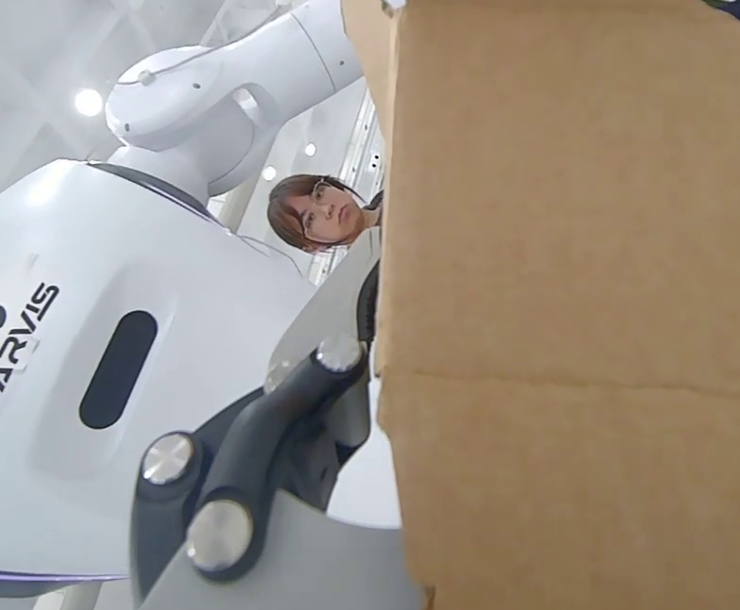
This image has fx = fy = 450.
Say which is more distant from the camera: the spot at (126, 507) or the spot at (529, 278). The spot at (126, 507).
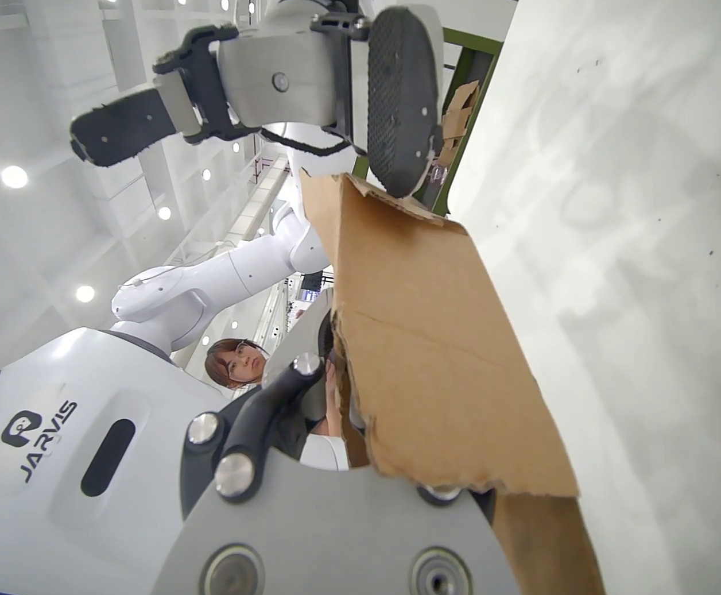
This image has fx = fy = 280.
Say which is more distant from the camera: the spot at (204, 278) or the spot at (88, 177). The spot at (88, 177).
